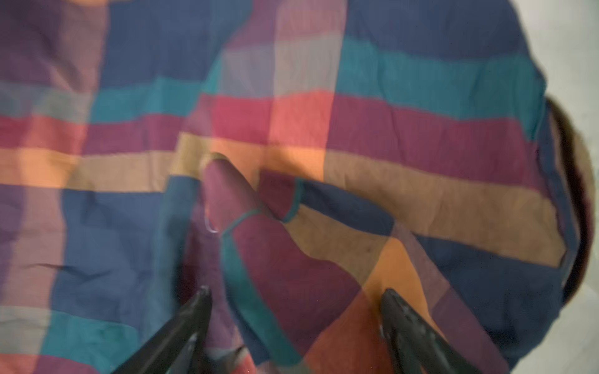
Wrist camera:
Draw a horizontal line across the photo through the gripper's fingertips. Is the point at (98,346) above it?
No.

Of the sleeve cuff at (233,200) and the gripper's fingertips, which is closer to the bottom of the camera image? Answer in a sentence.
The gripper's fingertips are nearer the bottom of the camera image than the sleeve cuff at (233,200).

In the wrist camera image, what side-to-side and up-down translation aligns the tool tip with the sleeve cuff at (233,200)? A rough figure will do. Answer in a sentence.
Translate 29 mm left and 35 mm up.

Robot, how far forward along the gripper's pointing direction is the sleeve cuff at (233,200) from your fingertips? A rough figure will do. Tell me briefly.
Around 26 mm forward.

